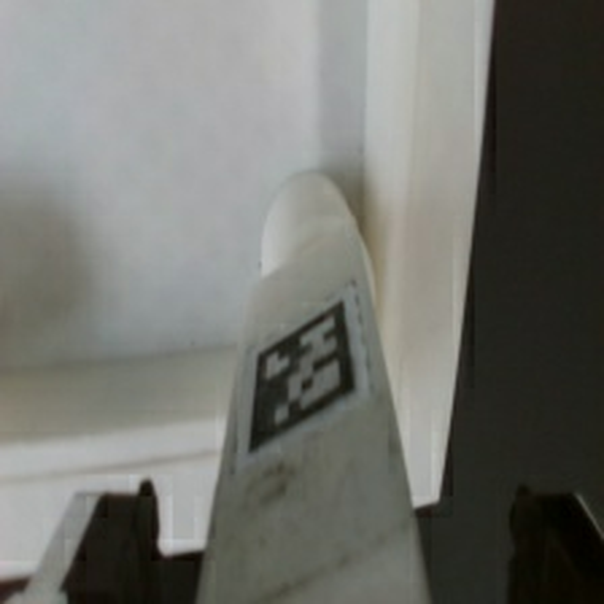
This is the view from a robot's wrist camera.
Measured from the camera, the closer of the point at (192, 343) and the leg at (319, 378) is the leg at (319, 378).
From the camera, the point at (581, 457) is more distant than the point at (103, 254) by 61 mm.
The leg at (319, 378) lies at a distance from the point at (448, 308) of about 70 mm.
